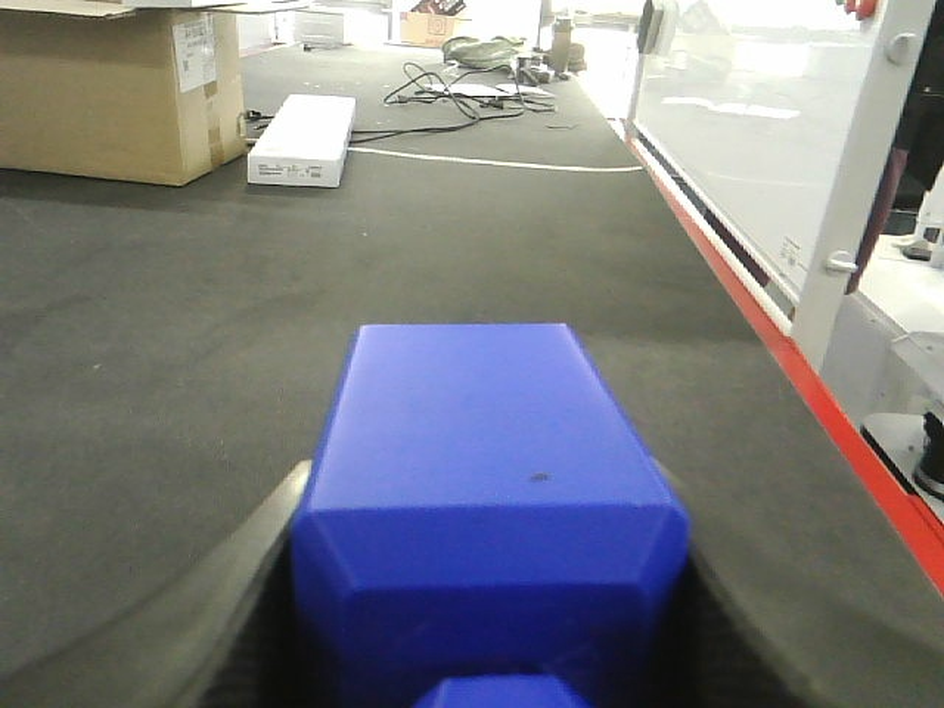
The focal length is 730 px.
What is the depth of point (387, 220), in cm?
102.4
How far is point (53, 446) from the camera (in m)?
0.52
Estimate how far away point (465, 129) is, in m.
1.66
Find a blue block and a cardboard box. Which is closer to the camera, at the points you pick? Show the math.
Blue block: pixel (490, 524), depth ≈ 8.2 cm
Cardboard box: pixel (115, 92), depth ≈ 103.0 cm
Compare the depths: 8.2 < 103.0
Answer: blue block
